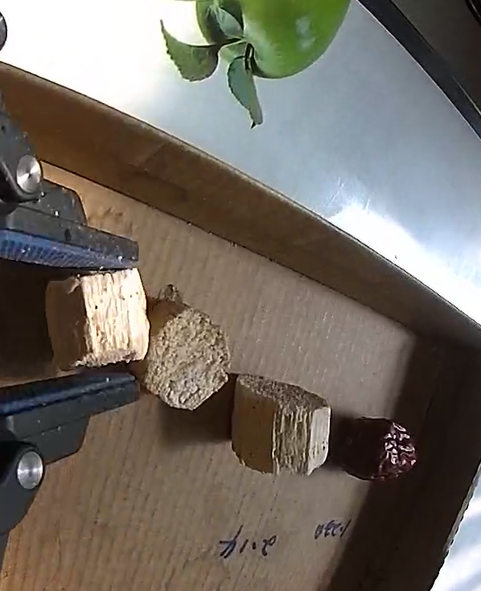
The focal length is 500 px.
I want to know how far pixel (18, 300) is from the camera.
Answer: 4.8 inches
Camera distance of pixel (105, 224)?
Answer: 5.2 inches
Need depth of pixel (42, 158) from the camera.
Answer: 4.7 inches
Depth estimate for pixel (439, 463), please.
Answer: 8.3 inches
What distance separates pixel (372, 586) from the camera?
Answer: 8.3 inches
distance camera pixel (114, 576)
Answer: 5.6 inches
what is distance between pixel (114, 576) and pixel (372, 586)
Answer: 5.5 inches
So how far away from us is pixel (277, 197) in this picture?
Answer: 4.7 inches
